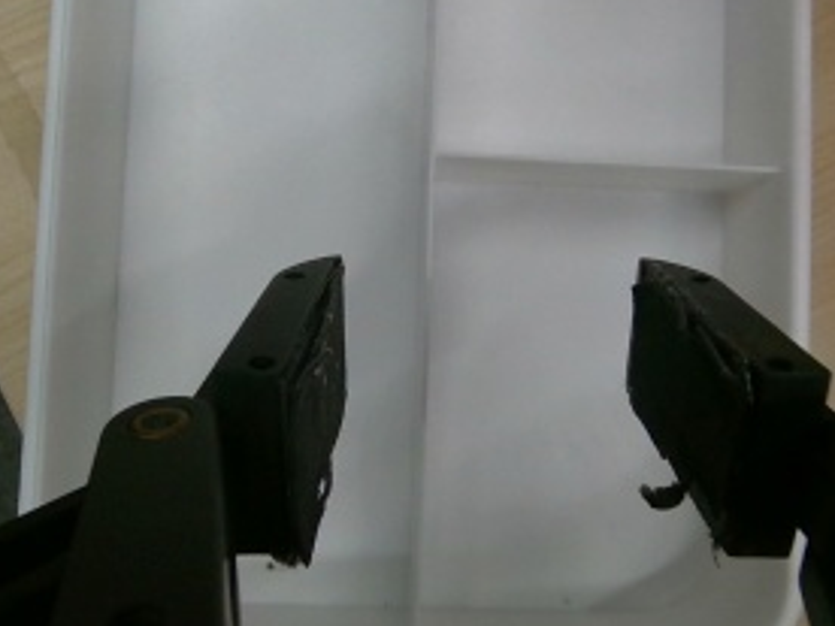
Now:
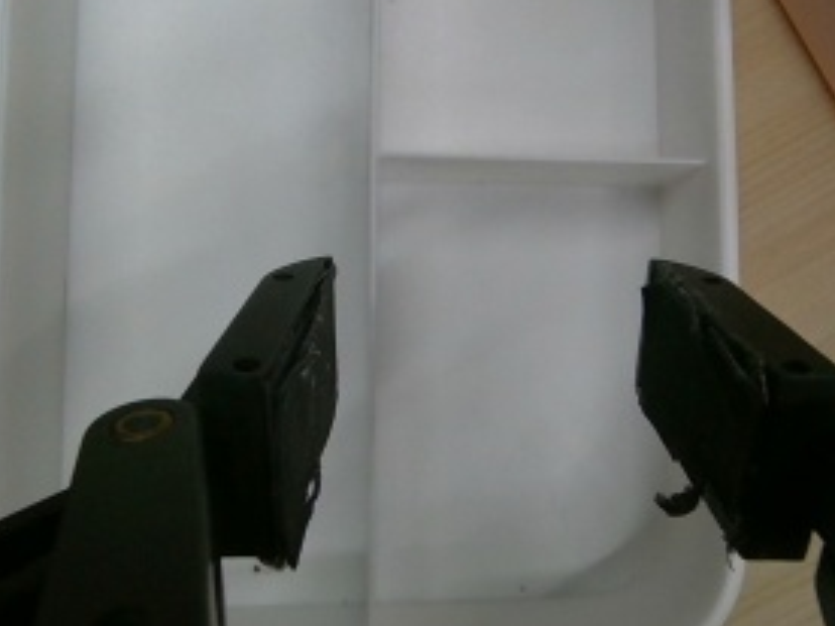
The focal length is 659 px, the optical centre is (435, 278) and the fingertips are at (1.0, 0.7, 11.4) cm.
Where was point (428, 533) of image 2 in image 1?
[472, 538]
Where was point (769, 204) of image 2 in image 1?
out of view
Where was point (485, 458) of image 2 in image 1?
[533, 463]
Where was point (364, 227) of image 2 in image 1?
[420, 223]
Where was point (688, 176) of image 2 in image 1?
[757, 184]
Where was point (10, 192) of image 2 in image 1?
[68, 182]
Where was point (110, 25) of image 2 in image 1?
[167, 15]
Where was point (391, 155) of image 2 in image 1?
[447, 154]
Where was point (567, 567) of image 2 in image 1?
[614, 580]
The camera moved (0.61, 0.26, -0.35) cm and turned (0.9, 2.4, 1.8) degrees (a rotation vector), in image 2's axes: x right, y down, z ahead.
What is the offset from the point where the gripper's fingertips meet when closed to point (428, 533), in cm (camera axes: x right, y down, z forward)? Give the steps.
In image 1: (472, 538)
Lens distortion: small
Corrected for the turn = (472, 538) rotated by (-0.9, -2.4, -1.8) degrees = (453, 549)
Disparity in x = 453 - 428 = 25 px
Pixels from centre = 453 - 435 = 18 px
Depth = (focal length × move right - pixels from centre × move ahead) / disparity = (659 × 0.61 - 18 × (-0.35)) / 25 = (401.99 - (-6.3)) / 25 = 408.29 / 25 = 16.3 cm
Right of the camera = (x - centre x) × depth / focal length = (428 - 435) × 16.3 / 659 = -0.2 cm
Down from the camera = (y - centre y) × depth / focal length = (533 - 278) × 16.3 / 659 = 6.3 cm
Offset = (right, down, depth) - fingertips = (-0.2, 6.3, 16.3) - (1.0, 0.7, 11.4) = (-1.2, 5.6, 4.9) cm
Between the fingers? no
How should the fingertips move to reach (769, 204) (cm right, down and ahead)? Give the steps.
In image 1: out of view, so can't triangulate
Depth by eye ≈ 17.4 cm
Right of the camera = (x - centre x) × depth / focal length = (769 - 435) × 17.4 / 659 = 8.8 cm
Down from the camera = (y - centre y) × depth / focal length = (204 - 278) × 17.4 / 659 = -2.0 cm
Offset = (right, down, depth) - fingertips = (8.8, -2.0, 17.4) - (1.0, 0.7, 11.4) = (7.8, -2.7, 6.0) cm
Between the fingers? no
